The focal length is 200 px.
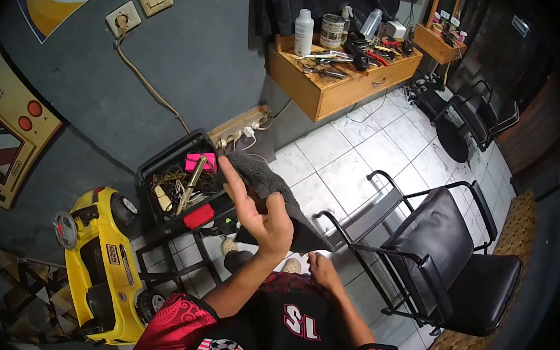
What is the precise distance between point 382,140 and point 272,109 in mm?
1069

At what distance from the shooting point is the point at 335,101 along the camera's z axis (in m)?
0.71

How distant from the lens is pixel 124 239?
23.98 inches

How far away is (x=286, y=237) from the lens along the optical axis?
0.783 feet

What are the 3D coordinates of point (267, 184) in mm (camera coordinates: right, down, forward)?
(-16, 12, 257)

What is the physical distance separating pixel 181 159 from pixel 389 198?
1215 millimetres

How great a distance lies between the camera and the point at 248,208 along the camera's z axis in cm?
24.3

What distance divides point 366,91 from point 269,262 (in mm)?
808

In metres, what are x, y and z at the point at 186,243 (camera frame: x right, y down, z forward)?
(-0.664, 0.498, 1.277)

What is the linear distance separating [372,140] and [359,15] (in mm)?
1089

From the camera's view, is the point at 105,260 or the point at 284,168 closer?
the point at 105,260

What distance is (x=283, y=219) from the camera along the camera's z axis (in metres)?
0.23

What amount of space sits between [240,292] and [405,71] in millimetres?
1145

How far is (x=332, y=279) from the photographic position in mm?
411

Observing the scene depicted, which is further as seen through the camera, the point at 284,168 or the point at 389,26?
the point at 284,168

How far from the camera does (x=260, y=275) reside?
0.27 m

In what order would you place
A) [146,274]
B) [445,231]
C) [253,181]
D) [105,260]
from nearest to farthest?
1. [253,181]
2. [105,260]
3. [445,231]
4. [146,274]

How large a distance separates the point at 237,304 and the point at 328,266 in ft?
0.81

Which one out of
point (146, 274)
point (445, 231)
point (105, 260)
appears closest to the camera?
point (105, 260)

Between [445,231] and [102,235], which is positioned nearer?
[102,235]

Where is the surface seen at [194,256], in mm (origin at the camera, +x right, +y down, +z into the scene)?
(-587, 569, 1233)

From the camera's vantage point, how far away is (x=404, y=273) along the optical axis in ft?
2.29

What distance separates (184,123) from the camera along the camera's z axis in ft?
2.40
